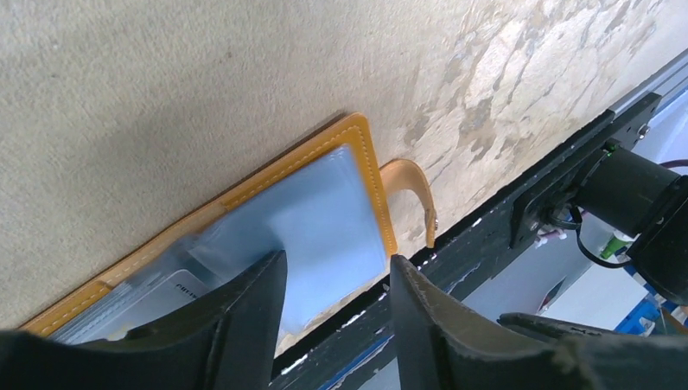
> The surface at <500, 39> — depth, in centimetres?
16.8 centimetres
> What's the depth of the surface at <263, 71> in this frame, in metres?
0.110 metres
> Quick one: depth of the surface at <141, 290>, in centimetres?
11.8 centimetres
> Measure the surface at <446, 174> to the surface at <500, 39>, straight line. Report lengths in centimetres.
7.4 centimetres
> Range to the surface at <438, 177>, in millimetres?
206 millimetres
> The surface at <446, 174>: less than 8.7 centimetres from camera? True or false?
False
